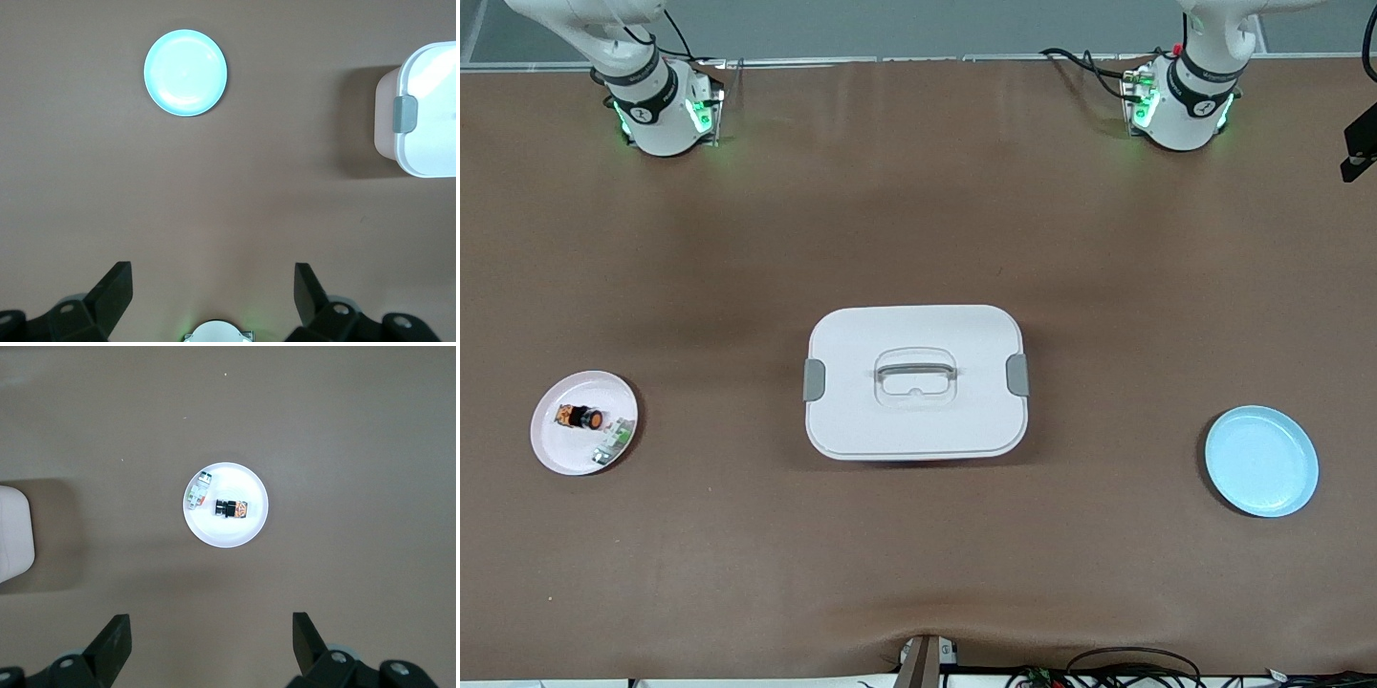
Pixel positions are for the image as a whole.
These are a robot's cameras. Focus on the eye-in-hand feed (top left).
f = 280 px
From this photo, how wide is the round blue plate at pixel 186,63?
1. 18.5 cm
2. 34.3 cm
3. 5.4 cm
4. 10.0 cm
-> 1
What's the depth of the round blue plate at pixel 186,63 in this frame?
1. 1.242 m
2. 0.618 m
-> 2
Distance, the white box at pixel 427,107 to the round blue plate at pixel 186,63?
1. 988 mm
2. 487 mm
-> 2
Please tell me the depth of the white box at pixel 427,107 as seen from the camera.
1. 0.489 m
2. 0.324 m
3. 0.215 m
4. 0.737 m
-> 1
